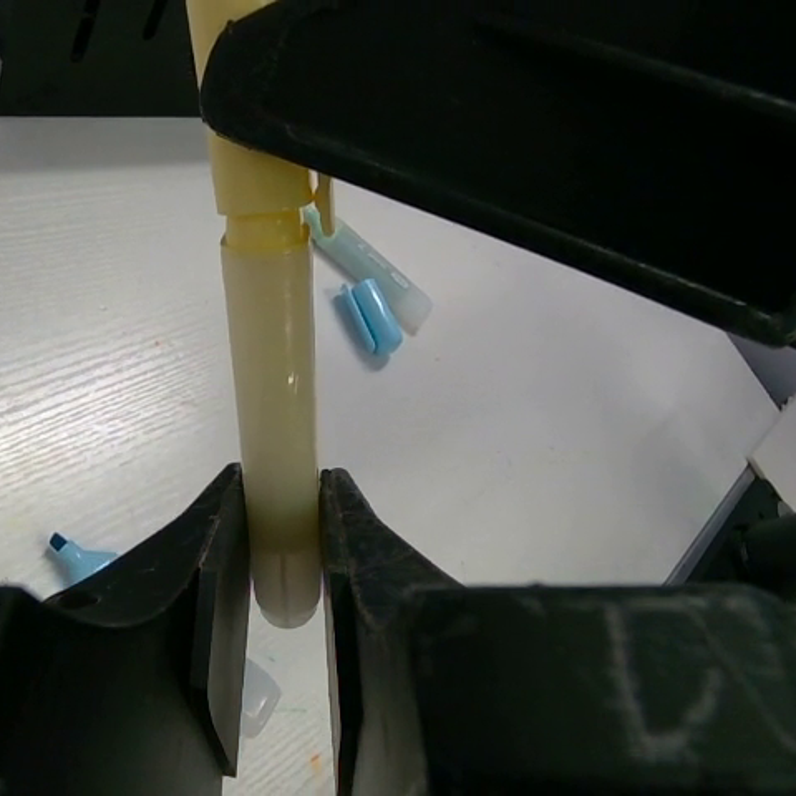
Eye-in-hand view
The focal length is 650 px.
<question>Judging from the image, how far is the yellow highlighter near (x=262, y=191) from the blue cap near (x=368, y=315)? Answer in m.</question>
<answer>0.263 m</answer>
<question>0.01 m of clearance, enough for the blue cap near (x=368, y=315)?</question>
<answer>no</answer>
<question>Figure out the length of the blue cap near (x=368, y=315). Answer in m.</question>
<answer>0.041 m</answer>
<question>How far away from the viewer does the blue cap near (x=368, y=315) sit? Answer in m.</question>
<answer>0.353 m</answer>
